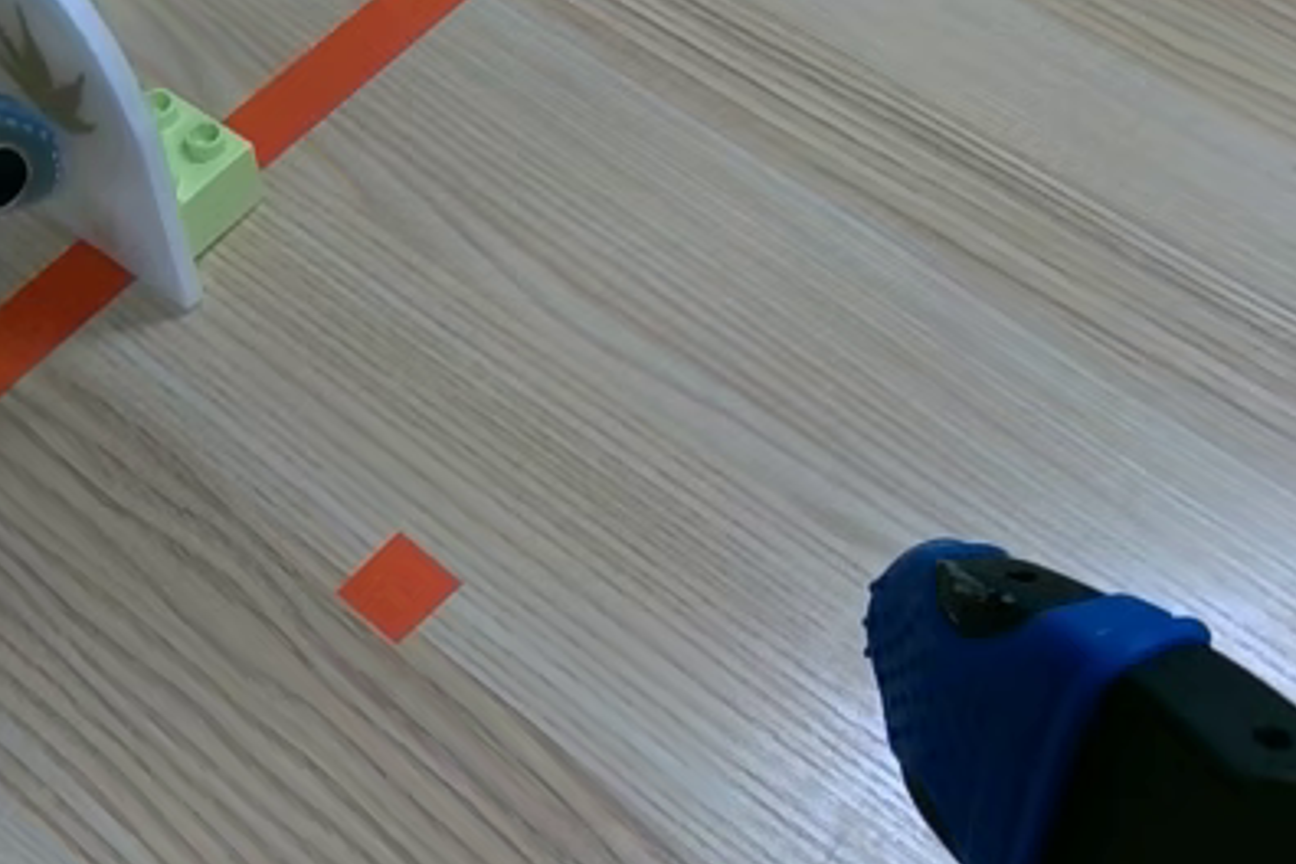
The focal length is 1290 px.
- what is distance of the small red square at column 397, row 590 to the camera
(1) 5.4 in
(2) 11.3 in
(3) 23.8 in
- 2
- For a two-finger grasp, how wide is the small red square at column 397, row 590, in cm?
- 1.9 cm.
